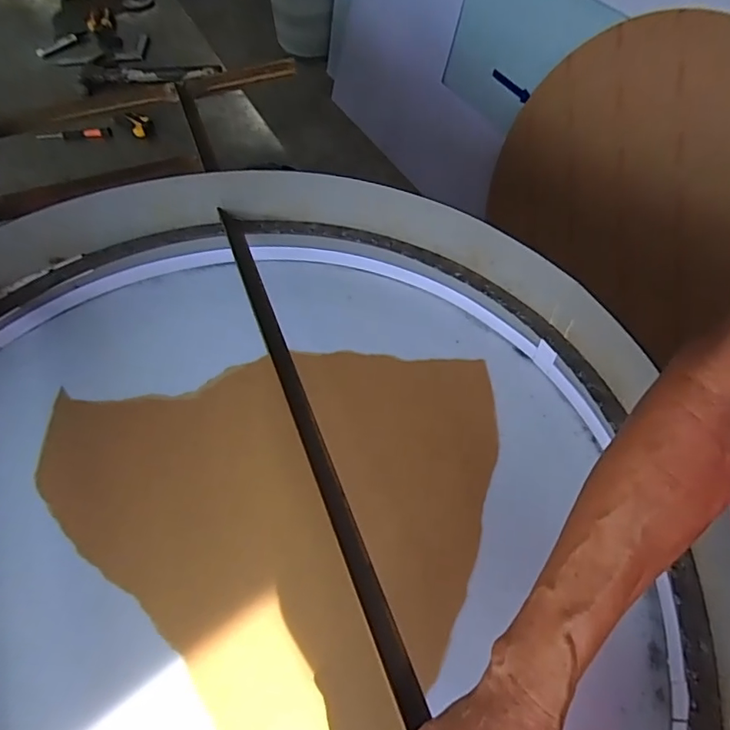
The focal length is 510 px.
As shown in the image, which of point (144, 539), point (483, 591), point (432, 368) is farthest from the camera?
point (432, 368)

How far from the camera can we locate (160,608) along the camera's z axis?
1.699ft

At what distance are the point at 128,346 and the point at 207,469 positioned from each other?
0.271 m

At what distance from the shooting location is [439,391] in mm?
613

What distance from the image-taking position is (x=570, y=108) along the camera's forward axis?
1358mm

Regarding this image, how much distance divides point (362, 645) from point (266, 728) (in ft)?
0.361

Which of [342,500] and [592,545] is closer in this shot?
[592,545]

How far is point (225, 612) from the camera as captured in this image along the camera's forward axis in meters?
0.517

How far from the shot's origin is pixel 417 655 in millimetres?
450

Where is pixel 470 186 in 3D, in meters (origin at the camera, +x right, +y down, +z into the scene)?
(0.383, -0.648, 1.852)

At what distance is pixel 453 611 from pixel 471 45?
1.683 meters

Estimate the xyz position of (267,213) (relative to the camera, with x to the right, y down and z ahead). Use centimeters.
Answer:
(-13.6, -21.2, 71.4)

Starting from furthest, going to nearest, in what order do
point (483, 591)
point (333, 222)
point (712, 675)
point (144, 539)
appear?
point (333, 222) > point (144, 539) > point (483, 591) > point (712, 675)

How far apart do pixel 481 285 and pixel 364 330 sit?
22.0 centimetres

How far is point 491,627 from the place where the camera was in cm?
48.1

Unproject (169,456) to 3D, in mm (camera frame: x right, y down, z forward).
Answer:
(-232, 108, 606)

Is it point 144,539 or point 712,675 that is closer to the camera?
point 712,675

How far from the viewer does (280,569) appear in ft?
1.788

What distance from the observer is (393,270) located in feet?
2.449

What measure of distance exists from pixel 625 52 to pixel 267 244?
1029 millimetres

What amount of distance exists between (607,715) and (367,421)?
354 mm

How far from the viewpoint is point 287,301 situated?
0.806 metres

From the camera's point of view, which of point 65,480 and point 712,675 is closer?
point 712,675
